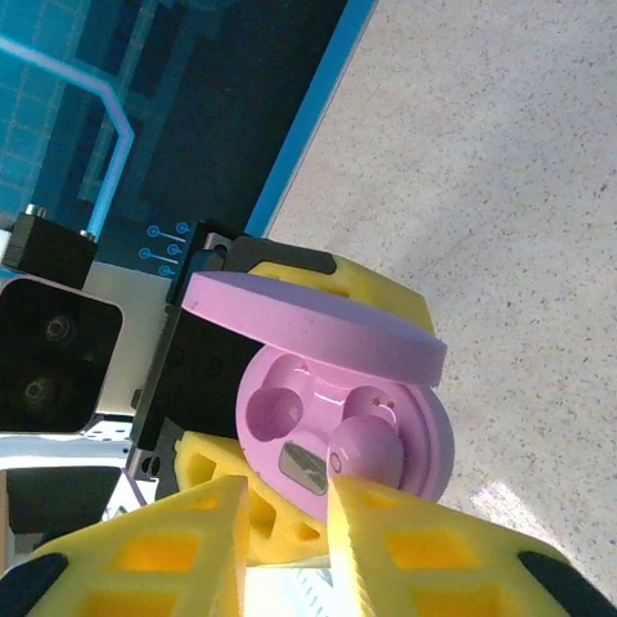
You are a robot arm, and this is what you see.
whats the distance gripper tips -> the lid at (334, 330)
A. 0.035 m B. 0.069 m
Answer: A.
whats the distance gripper tips -> the pink oval charging case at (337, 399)
A. 0.016 m B. 0.030 m C. 0.112 m D. 0.058 m
Answer: B.
whats the distance gripper tips -> the pink earbud
Use m.
Answer: 0.020 m
